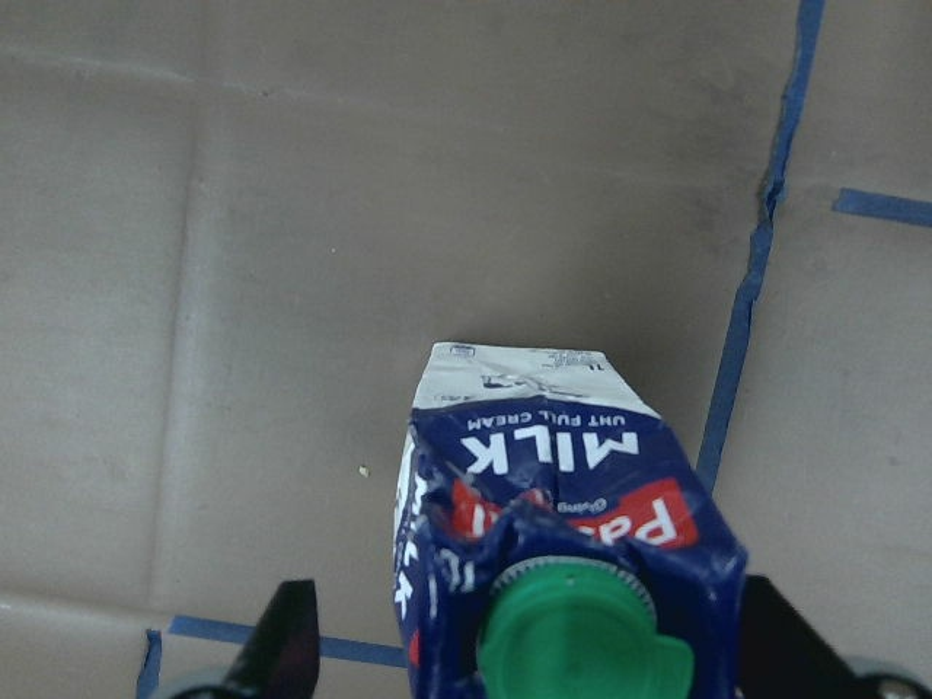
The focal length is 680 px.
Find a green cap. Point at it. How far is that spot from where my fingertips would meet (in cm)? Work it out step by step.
Where the fingertips would meet: pixel (519, 595), depth ≈ 16.0 cm
Green cap: pixel (571, 625), depth ≈ 11.1 cm
Ahead = object depth - fingertip depth = 11.1 - 16.0 = -4.9 cm
Right of the fingertips ≈ 0.5 cm
Down from the fingertips ≈ -1.3 cm
Total distance = sqrt(ahead^2 + right^2 + down^2) = sqrt((-4.9)^2 + 0.5^2 + (-1.3)^2) = 5.1 cm
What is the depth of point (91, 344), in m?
0.291
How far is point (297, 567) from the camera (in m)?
0.309
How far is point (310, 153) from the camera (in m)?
0.278
